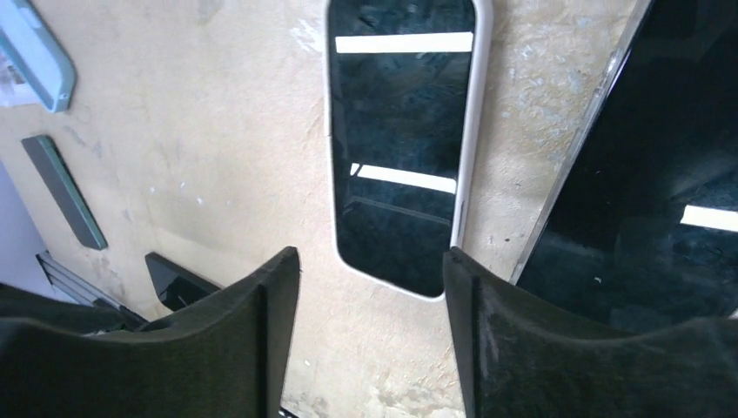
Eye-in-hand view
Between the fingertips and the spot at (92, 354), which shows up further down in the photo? the spot at (92, 354)
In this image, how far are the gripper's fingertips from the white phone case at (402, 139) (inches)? 2.2
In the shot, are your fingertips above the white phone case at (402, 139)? no
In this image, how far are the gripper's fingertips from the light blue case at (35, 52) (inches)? 15.7
